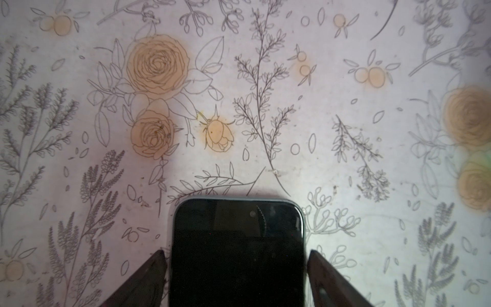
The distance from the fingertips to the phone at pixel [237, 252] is 0.004 metres.
